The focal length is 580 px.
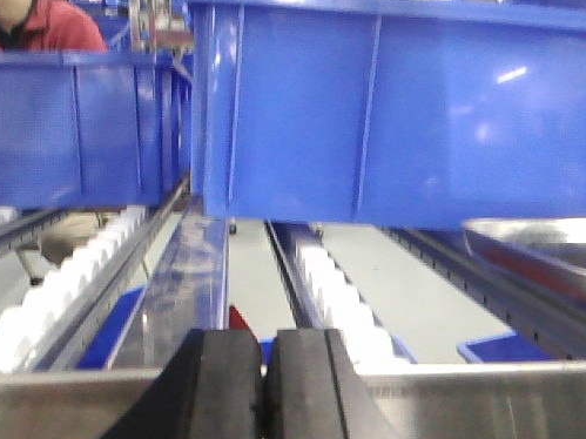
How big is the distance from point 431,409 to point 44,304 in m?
0.249

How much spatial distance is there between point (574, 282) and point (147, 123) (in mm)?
488

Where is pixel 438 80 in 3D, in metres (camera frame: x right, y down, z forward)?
(0.110, -0.105, 0.442)

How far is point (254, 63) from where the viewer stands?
420 mm

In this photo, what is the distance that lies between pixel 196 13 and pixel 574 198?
33.5 cm

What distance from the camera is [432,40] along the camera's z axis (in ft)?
1.416

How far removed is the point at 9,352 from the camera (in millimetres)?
273

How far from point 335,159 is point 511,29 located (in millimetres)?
160

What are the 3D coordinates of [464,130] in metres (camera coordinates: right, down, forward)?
(0.133, -0.070, 0.460)

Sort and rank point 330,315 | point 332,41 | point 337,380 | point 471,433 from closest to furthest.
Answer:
point 337,380 < point 471,433 < point 330,315 < point 332,41

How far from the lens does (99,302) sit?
0.395 meters

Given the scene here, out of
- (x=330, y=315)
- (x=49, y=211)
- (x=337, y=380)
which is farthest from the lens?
(x=49, y=211)

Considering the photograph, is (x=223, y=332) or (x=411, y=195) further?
(x=411, y=195)

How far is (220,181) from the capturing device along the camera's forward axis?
1.459 ft

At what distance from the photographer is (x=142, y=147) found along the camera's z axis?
2.160 ft

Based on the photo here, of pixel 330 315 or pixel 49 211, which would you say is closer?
pixel 330 315

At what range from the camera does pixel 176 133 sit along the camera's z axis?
0.733 meters

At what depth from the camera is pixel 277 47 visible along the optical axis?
0.418m

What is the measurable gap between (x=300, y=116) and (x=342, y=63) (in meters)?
0.050

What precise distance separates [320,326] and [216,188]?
6.43 inches

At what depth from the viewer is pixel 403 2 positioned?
0.409 metres

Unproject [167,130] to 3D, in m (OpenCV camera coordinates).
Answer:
(-0.154, -0.109, 0.694)

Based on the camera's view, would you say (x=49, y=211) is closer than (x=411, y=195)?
No
